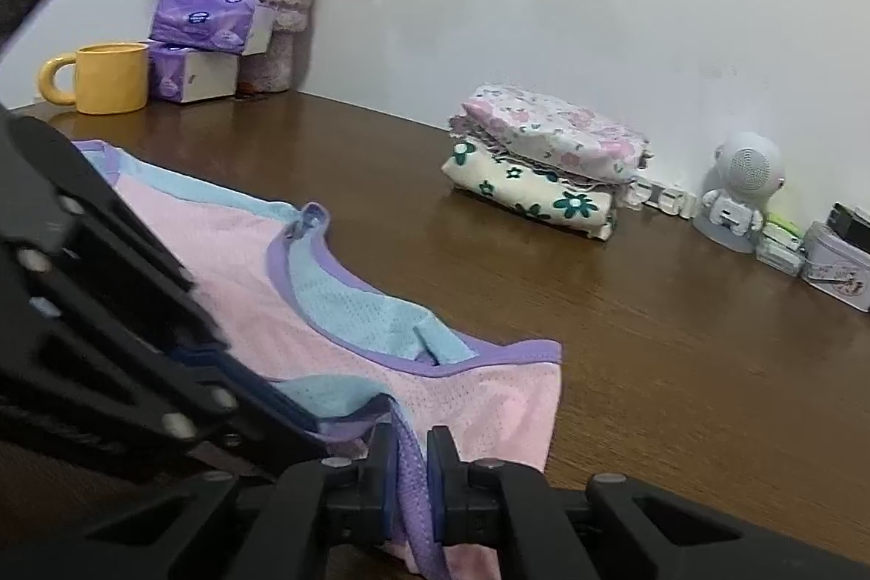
Q: Is the yellow mug @ (111, 71) closer to the right or left edge of the photo?
A: Left
Q: Pulling the yellow mug @ (111, 71) toward the side edge of the photo it's closest to: right or left?
A: Left
